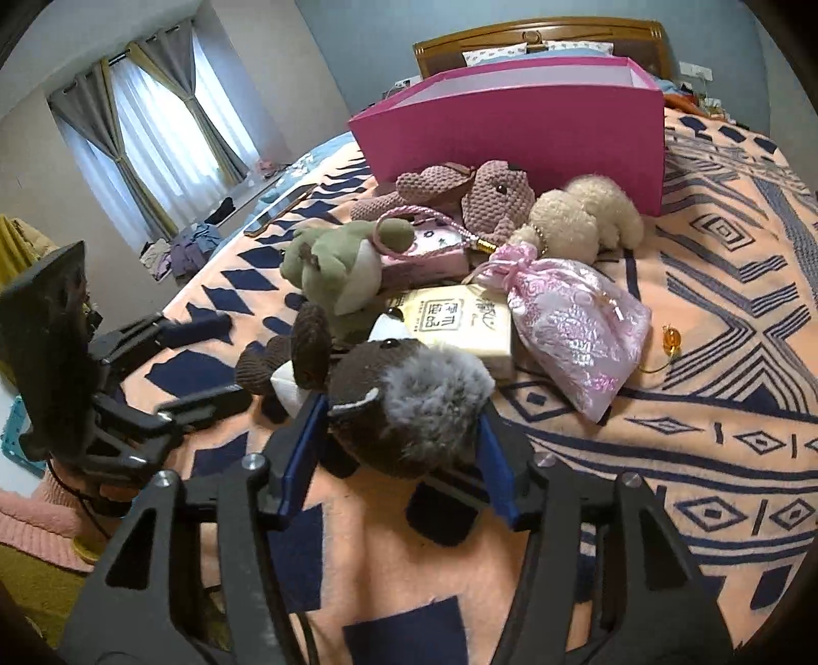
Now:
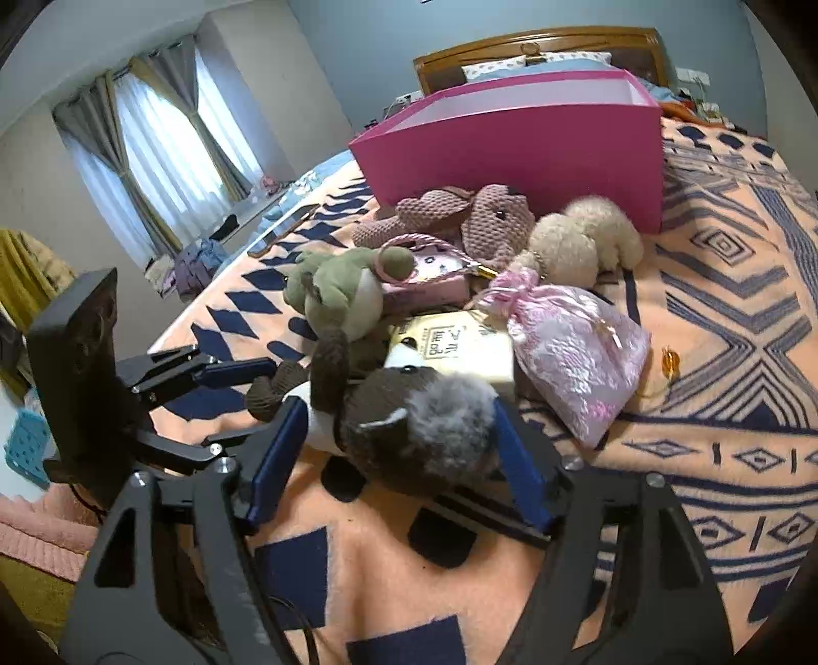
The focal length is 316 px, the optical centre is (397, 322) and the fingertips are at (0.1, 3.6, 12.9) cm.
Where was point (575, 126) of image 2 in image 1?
[576, 106]
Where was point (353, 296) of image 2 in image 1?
[351, 267]
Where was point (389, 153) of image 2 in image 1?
[388, 130]
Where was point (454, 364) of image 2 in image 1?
[450, 337]
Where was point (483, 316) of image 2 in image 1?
[482, 290]
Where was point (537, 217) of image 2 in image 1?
[538, 194]
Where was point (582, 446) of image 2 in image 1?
[585, 419]
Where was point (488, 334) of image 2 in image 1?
[486, 308]
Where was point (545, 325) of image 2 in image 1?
[546, 297]
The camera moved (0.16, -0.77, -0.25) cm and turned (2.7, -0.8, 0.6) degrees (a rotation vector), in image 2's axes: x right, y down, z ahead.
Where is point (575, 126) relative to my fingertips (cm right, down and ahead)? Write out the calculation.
Match in image 1: (576, 106)
Lens distortion: too large to triangulate
Depth by eye ≈ 14.6 cm
Right of the camera ≈ 11.2 cm
Down from the camera ≈ -12.4 cm
From the fingertips = (right, down, depth) - fingertips = (11.2, -12.4, 14.6) - (0.1, 3.6, 12.9) = (11.1, -16.0, 1.7) cm
Is that point where the fingertips would close? no
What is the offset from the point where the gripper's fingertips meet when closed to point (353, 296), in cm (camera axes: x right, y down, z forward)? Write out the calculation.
Match in image 1: (351, 267)
Lens distortion: too large to triangulate
Depth by eye ≈ 18.8 cm
Right of the camera = (x - centre x) * depth / focal length = (353 - 397) * 18.8 / 316 = -2.6 cm
Down from the camera = (y - centre y) * depth / focal length = (296 - 322) * 18.8 / 316 = -1.5 cm
From the fingertips = (right, down, depth) - fingertips = (-2.6, -1.5, 18.8) - (0.1, 3.6, 12.9) = (-2.7, -5.1, 5.9) cm
Is that point where the fingertips would close? no
